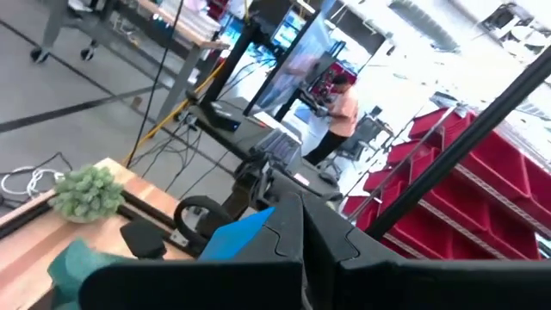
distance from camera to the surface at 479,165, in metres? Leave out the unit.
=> 1.785
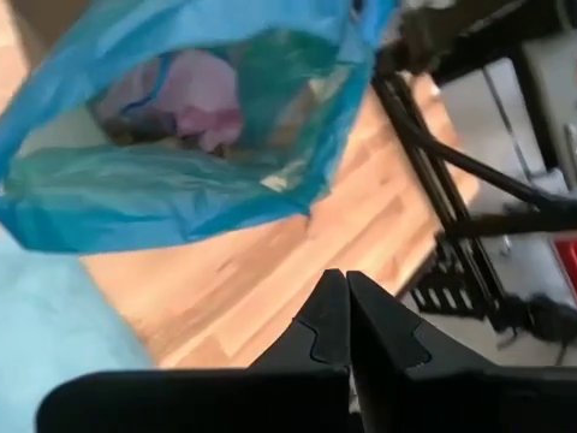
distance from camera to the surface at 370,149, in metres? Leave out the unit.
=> 0.712
